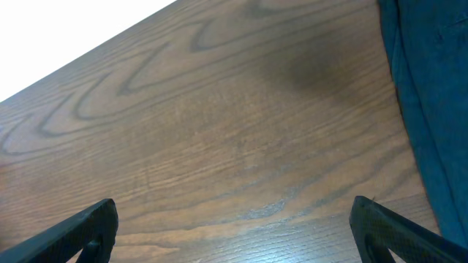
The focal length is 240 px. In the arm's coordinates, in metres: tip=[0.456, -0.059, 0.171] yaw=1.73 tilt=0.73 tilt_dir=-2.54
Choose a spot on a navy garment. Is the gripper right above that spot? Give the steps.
Navy garment: pixel (425, 24)
Going straight down, the gripper lands at: (290, 196)
Error right in the image ≈ 0.140 m
Error up in the image ≈ 0.168 m
Image right, in the arm's axes = (cos(yaw), sin(yaw)) = (cos(1.73), sin(1.73)) = (-0.159, 0.987)
Image up, in the arm's axes = (-sin(yaw), cos(yaw)) = (-0.987, -0.159)
Move = error right × image right + error up × image up = 0.140 × (-0.159, 0.987) + 0.168 × (-0.987, -0.159) = (-0.188, 0.111) m
Goal = tip + move = (0.456, -0.059) + (-0.188, 0.111) = (0.268, 0.052) m
Distance to move = √((-0.188)² + 0.111²) = 0.218 m
Lined up (within 0.02 m)? 0.218 ≥ 0.02, so no
